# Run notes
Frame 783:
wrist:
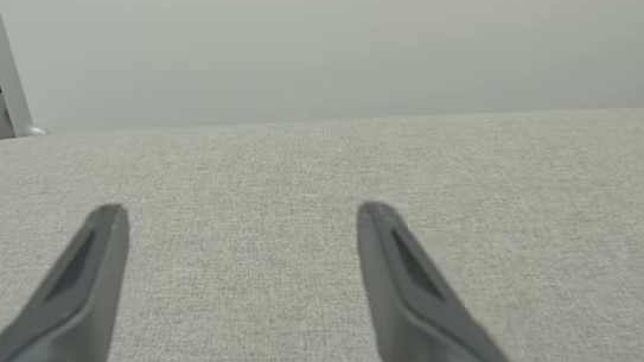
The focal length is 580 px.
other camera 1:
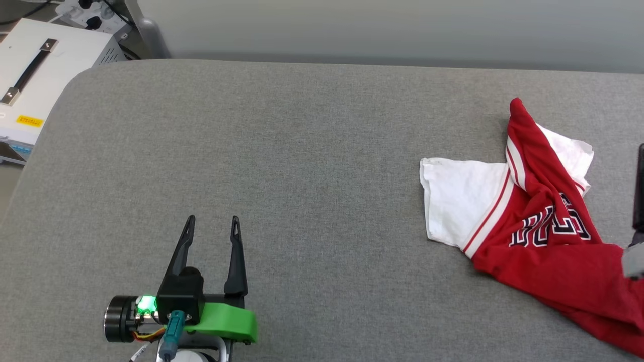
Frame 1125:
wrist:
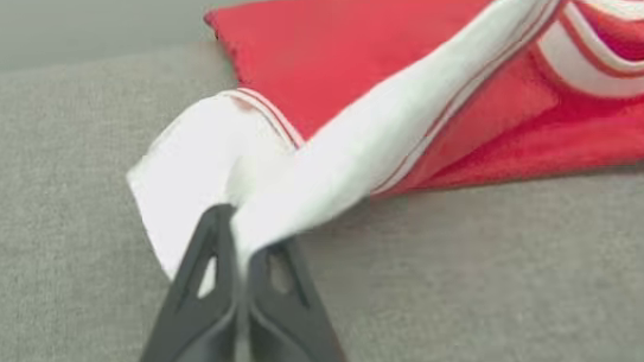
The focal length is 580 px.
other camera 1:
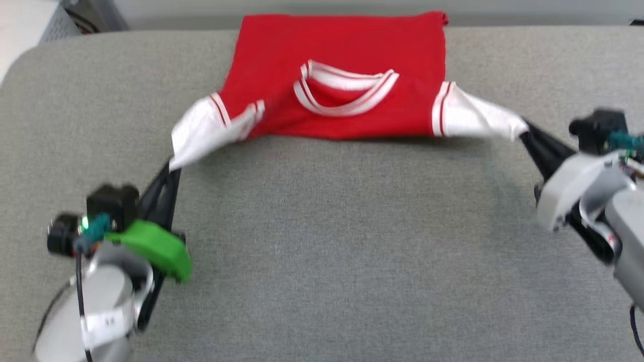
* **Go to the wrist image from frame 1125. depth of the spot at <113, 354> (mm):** 182
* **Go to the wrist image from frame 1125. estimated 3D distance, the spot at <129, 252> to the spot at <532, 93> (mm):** 175
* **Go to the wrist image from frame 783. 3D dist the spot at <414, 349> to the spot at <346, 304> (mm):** 190
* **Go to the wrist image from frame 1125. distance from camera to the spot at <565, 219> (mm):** 238
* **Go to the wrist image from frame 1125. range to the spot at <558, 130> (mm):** 261
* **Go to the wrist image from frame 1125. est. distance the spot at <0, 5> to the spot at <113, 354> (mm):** 466
